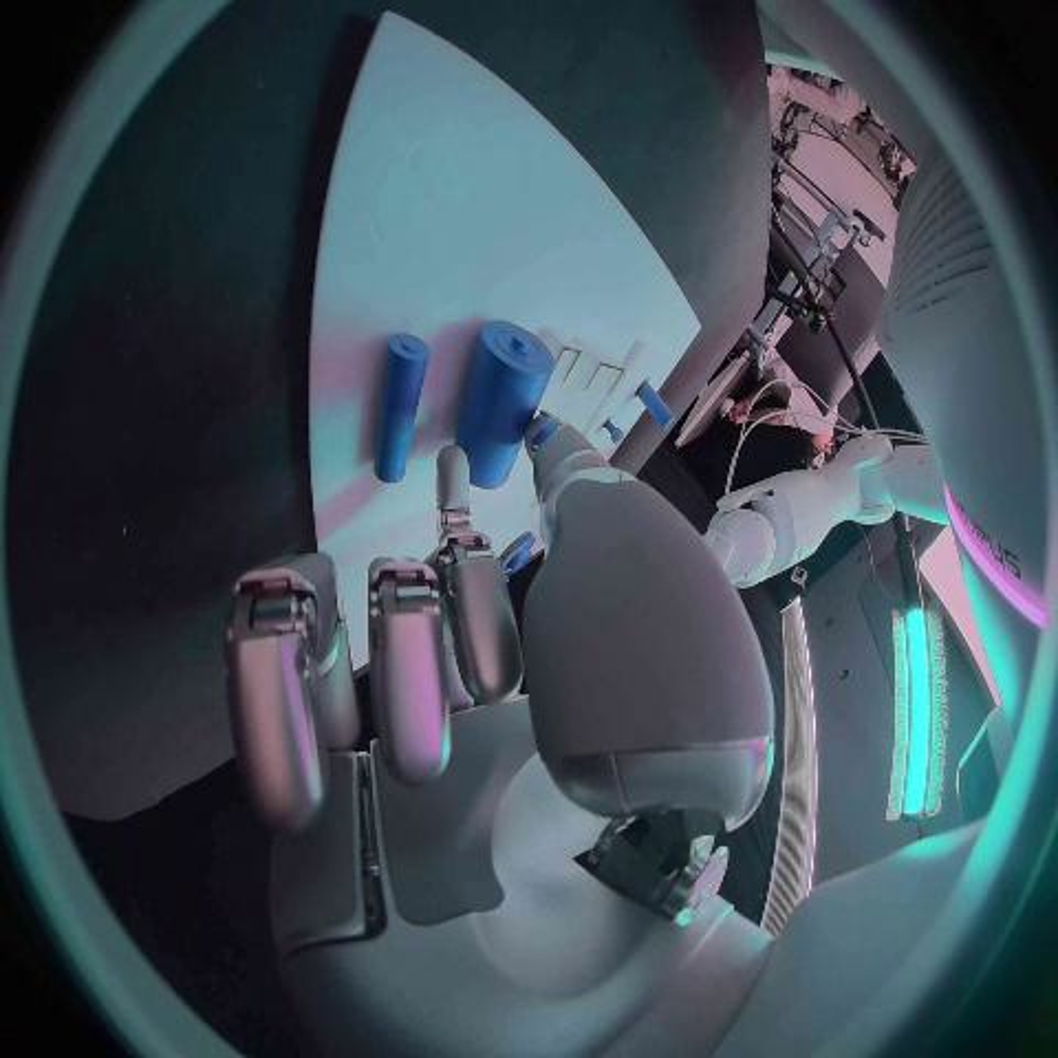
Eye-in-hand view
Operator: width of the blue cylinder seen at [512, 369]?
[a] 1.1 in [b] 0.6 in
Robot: [a]
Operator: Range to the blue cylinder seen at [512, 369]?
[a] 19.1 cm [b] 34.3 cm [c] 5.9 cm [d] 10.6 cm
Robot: [d]
